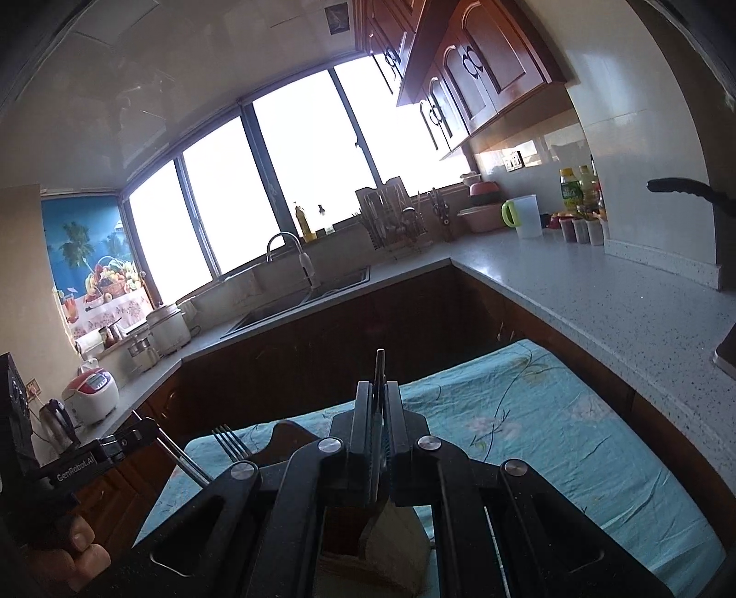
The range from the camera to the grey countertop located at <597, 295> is 0.41 meters.
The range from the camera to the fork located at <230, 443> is 0.23 meters.
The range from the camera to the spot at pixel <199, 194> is 1.67 meters.
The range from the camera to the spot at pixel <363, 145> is 1.60 meters.
